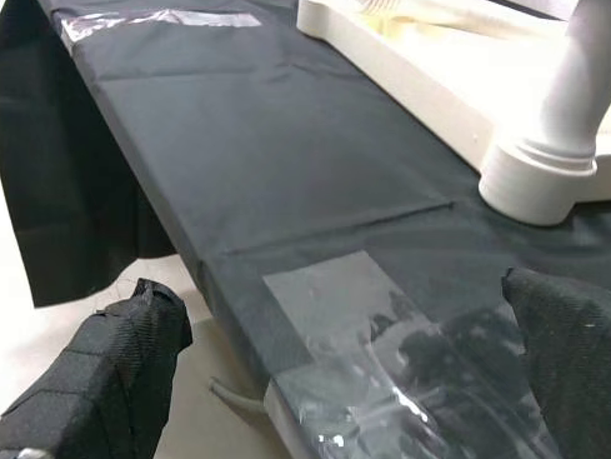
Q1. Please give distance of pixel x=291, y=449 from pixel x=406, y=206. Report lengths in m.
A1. Approx. 0.144 m.

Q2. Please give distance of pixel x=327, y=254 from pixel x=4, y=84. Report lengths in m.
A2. Approx. 0.543 m.

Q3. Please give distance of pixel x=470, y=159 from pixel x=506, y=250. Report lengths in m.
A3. Approx. 0.087 m.

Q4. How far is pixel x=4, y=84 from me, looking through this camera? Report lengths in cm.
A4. Approx. 59.0 cm.

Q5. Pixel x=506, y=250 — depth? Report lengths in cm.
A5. Approx. 24.8 cm.

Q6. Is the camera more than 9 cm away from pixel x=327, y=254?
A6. Yes.

